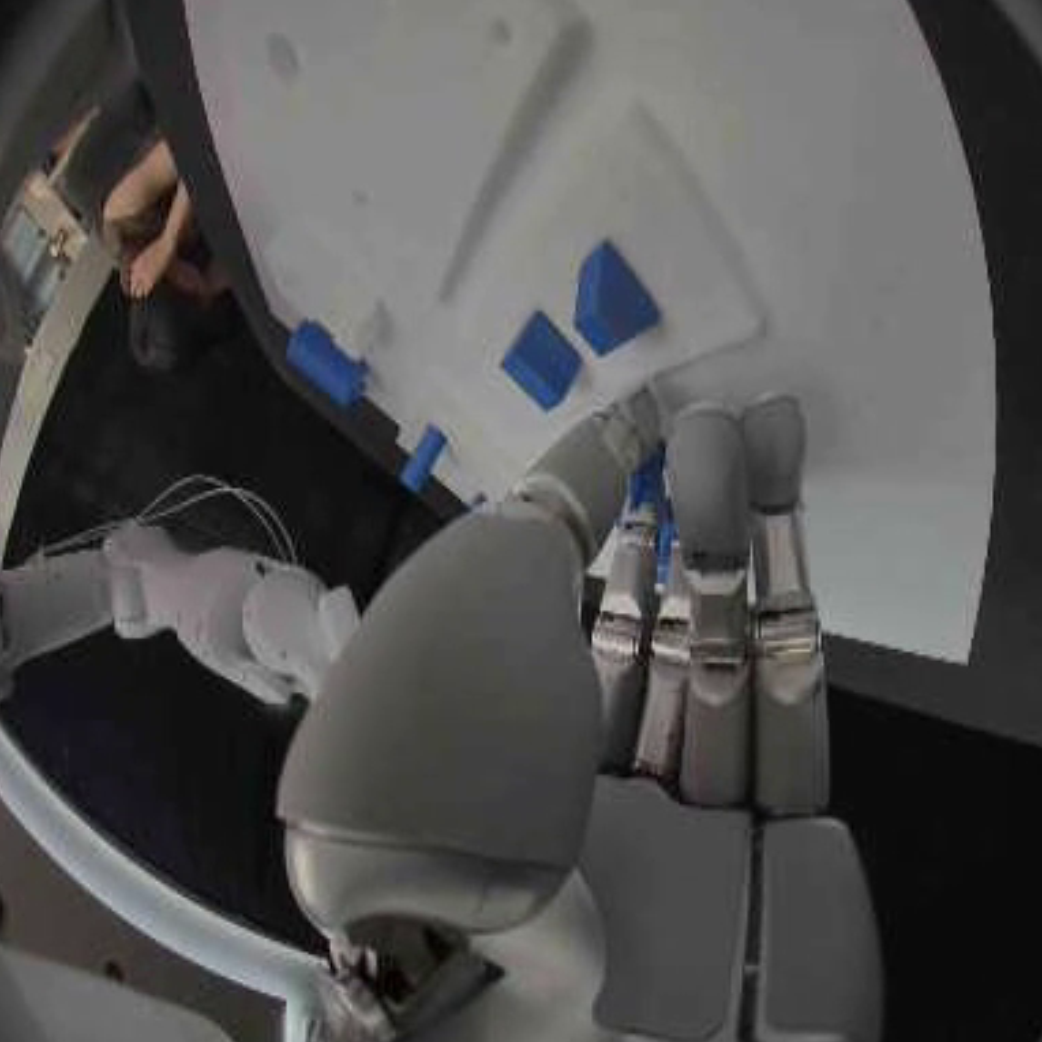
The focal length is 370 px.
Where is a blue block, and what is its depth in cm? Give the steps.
Position in the image: (615, 304)
Edges: (582, 265), (631, 338)
Apparent size = sqrt((631 - 582)**2 + (338 - 265)**2) = 88 px
Physical size ~ 2.0 cm
Depth = focal length * physical size / apparent size = 370 * 2.0 / 88 = 8.4 cm
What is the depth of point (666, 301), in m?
0.086
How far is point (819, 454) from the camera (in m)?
0.099
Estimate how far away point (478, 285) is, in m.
0.126
